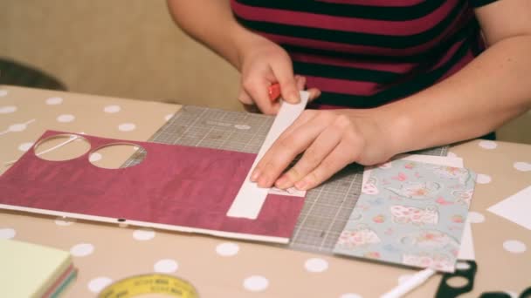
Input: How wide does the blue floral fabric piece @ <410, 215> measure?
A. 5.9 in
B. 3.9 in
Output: A
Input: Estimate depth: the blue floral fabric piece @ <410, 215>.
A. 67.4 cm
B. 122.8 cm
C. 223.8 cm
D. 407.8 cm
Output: B
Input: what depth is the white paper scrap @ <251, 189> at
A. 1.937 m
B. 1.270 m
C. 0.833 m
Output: B
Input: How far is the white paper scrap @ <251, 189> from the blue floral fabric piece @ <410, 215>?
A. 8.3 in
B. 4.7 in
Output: A
